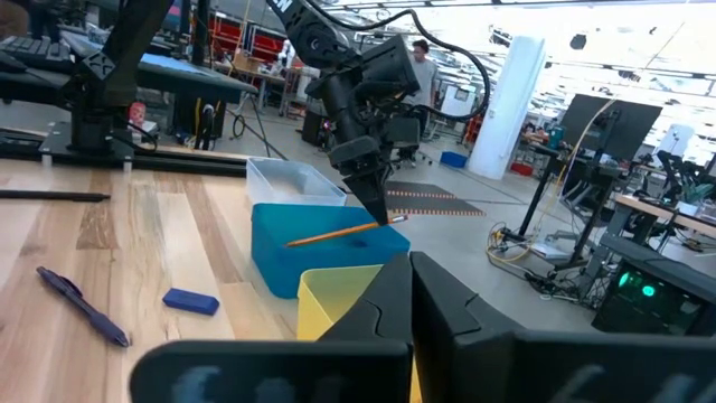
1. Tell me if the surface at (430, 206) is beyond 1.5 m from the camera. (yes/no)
Yes
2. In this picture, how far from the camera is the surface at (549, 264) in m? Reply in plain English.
It's roughly 2.73 m from the lens.
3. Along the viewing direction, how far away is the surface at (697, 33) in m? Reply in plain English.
Depth: 3.46 m.
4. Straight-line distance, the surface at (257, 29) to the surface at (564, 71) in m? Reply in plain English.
My estimate is 3.50 m.
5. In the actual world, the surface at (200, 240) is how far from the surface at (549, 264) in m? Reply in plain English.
approx 2.81 m
